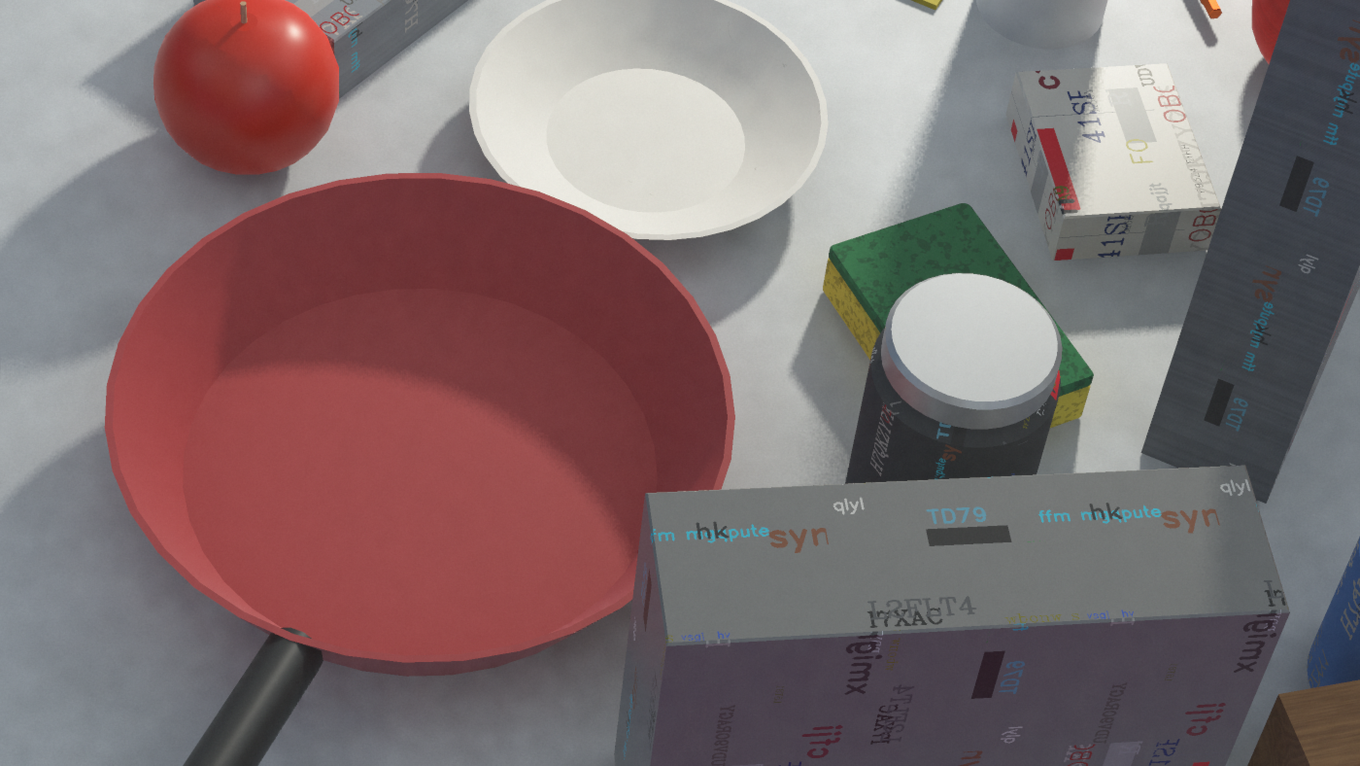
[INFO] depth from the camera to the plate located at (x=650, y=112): 50.4 inches
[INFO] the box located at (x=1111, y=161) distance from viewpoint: 49.2 inches
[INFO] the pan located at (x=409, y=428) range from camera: 45.5 inches
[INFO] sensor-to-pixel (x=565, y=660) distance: 43.2 inches
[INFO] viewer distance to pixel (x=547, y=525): 44.6 inches
